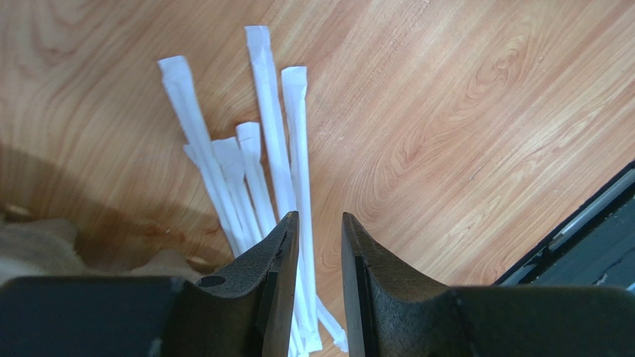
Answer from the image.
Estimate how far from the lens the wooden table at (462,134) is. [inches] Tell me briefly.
It's 8.7 inches away.
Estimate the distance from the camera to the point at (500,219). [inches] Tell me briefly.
10.6 inches.
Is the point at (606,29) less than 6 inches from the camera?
Nope
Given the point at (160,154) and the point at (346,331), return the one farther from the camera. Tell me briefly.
My answer is the point at (346,331).
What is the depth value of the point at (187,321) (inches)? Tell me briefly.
The camera is 1.4 inches from the point at (187,321).
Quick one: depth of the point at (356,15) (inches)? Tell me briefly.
The camera is 6.8 inches from the point at (356,15).
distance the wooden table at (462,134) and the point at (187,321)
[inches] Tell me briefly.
Close to 8.8 inches.
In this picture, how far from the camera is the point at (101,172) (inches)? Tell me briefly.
Depth: 7.3 inches.
